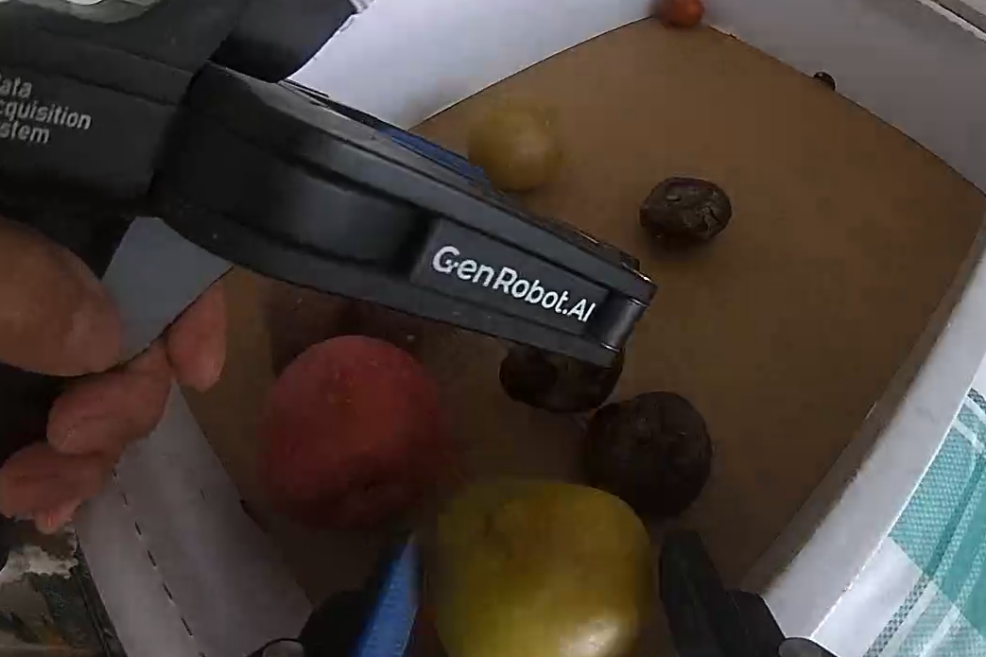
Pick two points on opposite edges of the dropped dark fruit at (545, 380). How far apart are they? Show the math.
Physical span ≈ 4.1 cm
Endpoints: (500, 377), (616, 385)
Apparent span = √((616 - 500)² + (385 - 377)²) = 116 px
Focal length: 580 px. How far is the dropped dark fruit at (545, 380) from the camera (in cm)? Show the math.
Distance from the camera = focal length × physical span / apparent span = 580 × 4.1 / 116 = 20.5 cm
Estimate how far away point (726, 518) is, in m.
0.206
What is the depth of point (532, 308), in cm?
9.1
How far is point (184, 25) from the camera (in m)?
0.046
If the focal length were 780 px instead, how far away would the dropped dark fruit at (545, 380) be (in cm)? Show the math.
Distance from the camera = focal length × physical span / apparent span = 780 × 4.1 / 116 = 27.6 cm
